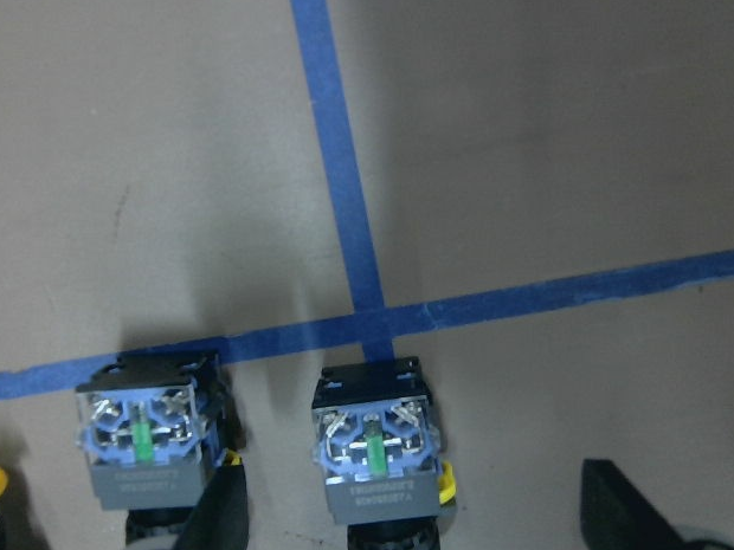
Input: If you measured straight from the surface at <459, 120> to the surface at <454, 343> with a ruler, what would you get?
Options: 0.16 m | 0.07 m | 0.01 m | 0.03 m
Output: 0.07 m
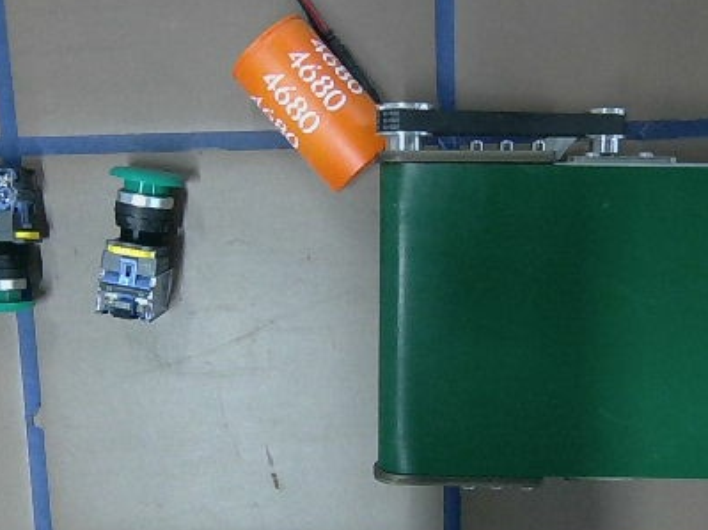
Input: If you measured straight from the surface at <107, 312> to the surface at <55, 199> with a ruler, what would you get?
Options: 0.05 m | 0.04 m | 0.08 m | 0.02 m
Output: 0.08 m
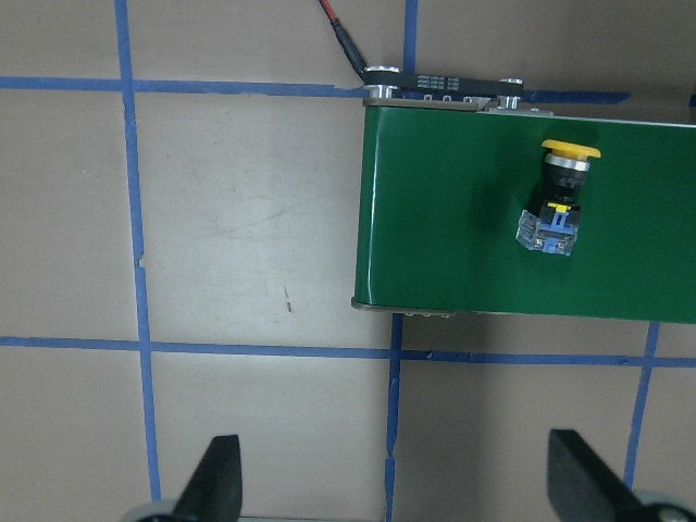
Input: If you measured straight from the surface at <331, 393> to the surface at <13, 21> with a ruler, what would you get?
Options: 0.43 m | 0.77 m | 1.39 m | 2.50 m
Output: 0.43 m
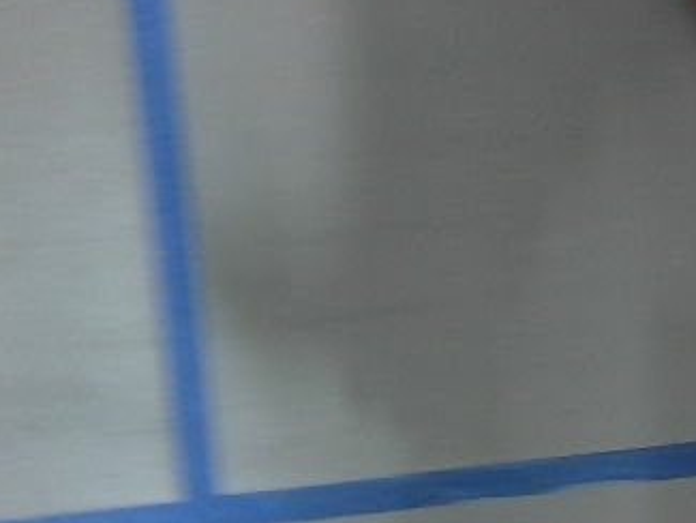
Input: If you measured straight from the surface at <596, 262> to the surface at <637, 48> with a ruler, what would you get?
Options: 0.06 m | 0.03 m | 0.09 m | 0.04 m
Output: 0.06 m
